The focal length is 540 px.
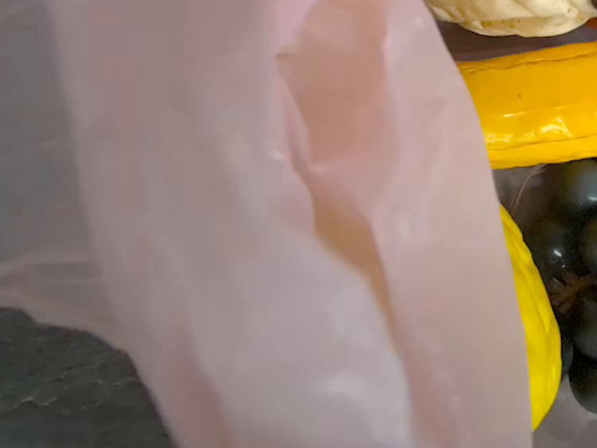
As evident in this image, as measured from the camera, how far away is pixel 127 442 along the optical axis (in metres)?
0.152

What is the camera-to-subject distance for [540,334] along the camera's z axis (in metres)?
0.119

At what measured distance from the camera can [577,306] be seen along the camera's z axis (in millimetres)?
139

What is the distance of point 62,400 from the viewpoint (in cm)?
15.0

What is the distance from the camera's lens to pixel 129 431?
0.499 ft

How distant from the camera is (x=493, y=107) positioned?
113 millimetres

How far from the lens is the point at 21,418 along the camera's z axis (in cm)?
14.9

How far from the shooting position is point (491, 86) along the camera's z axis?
0.113m
